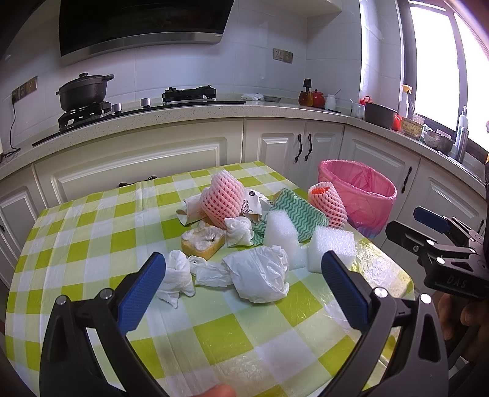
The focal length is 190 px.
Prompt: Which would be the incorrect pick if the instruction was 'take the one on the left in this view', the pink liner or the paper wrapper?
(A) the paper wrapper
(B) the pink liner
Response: B

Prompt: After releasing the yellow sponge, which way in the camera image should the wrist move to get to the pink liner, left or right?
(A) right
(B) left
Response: A

